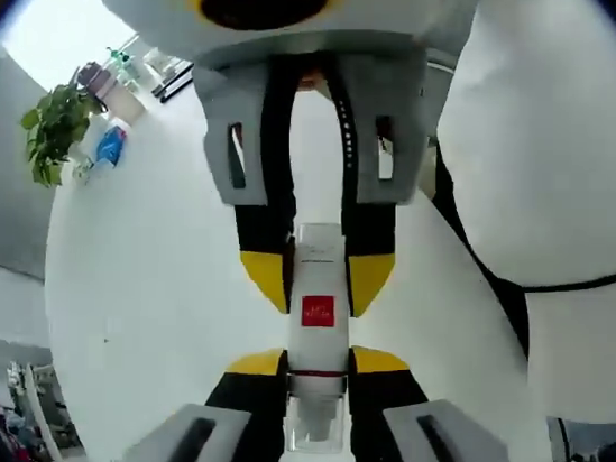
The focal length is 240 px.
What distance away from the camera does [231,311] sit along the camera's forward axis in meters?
0.257

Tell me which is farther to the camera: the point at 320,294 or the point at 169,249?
the point at 169,249

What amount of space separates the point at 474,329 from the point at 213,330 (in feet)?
0.978

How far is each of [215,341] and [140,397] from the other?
21.9 centimetres

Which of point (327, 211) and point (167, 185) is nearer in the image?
point (327, 211)

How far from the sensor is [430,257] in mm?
225

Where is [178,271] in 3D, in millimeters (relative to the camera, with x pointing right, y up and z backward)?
(-180, -55, -292)

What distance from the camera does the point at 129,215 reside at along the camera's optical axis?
36.3 centimetres

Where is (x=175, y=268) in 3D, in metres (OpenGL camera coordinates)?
(-0.188, -0.051, -0.296)

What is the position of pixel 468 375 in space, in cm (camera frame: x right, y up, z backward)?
(17.0, -15.0, -17.3)

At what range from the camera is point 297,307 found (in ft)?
0.353

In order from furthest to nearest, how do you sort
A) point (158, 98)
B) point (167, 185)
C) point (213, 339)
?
1. point (158, 98)
2. point (167, 185)
3. point (213, 339)

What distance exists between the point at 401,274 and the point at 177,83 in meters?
0.688

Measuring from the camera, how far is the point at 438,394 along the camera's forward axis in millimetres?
175

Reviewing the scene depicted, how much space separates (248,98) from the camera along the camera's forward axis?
71 millimetres

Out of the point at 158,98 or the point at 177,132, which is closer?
the point at 177,132

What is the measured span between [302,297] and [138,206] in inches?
16.20

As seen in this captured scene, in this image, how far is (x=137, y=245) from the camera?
1.089 feet

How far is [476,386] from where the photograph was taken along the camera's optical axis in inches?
6.49

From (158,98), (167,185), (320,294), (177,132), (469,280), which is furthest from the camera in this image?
(158,98)

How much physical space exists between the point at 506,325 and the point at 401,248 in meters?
0.159

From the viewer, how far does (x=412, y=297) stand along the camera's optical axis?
0.714 ft

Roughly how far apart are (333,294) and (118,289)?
0.418 metres
